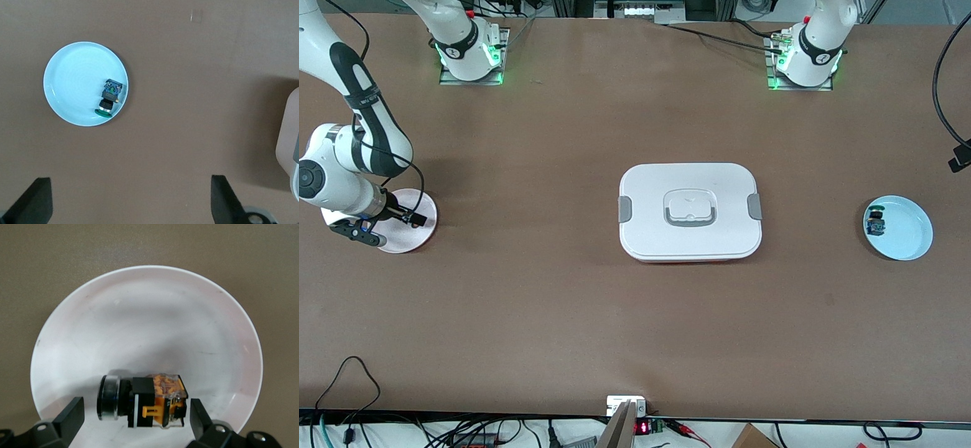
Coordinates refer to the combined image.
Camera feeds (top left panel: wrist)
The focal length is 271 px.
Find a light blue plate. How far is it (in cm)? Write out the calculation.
Position in the image: (74, 83)
Opposite edges: (43, 84), (129, 84)
Span in the image = 129 − 43 = 86 px
Physical span ≈ 18.8 cm
Distance from the camera = focal length × physical span ÷ span in the image = 271 × 18.8 ÷ 86 = 59.2 cm
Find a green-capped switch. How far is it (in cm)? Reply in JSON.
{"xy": [109, 98], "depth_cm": 57.5}
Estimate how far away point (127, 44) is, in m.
0.588
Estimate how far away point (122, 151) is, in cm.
61.8
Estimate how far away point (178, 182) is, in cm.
62.3
